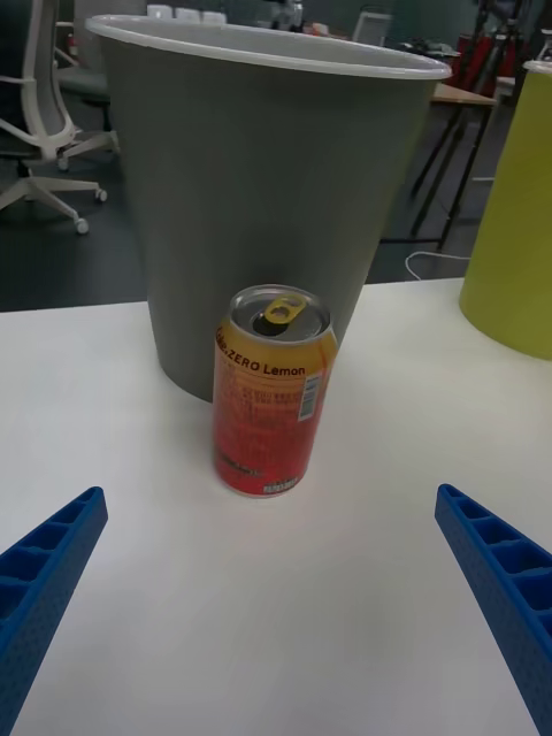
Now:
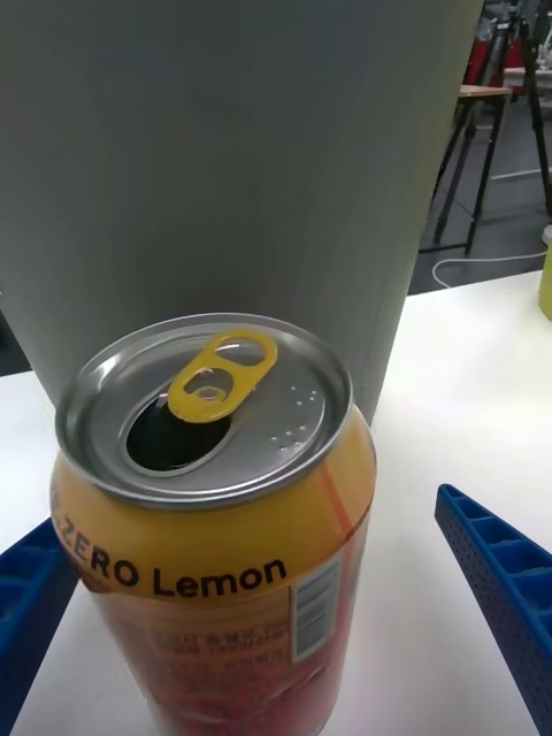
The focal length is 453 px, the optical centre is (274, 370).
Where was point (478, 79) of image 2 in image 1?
[472, 85]
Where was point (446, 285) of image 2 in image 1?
[417, 276]
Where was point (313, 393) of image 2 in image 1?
[316, 320]
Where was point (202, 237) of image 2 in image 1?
[274, 252]
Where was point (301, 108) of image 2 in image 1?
[324, 208]
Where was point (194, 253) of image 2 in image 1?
[269, 258]
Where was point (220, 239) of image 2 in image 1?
[281, 253]
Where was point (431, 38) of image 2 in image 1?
[380, 180]
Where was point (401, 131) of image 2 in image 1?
[364, 214]
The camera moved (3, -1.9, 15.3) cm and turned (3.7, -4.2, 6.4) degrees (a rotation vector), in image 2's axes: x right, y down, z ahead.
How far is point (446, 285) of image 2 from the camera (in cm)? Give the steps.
In image 1: (417, 276)
Lens distortion: small
Without the rotation = (417, 276) rotated by (-3.7, 4.2, -6.4) degrees = (442, 287)
Parallax in x = 442 − 446 = -4 px, too small to triangulate
Estimated depth ≈ 197.5 cm
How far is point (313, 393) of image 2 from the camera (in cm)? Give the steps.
In image 1: (316, 320)
Lens distortion: small
Without the rotation = (316, 320) rotated by (-3.7, 4.2, -6.4) degrees = (345, 343)
Parallax in y = 343 − 393 = -50 px
Pixels from centre = 343 − 370 = -27 px
Depth = (focal length × move down − pixels from centre × move ahead) / parallax = (453 × (-1.9) − (-27) × 15.3) / (-50) = (-860.7 − (-413.1)) / (-50) = -447.6 / (-50) = 9.0 cm
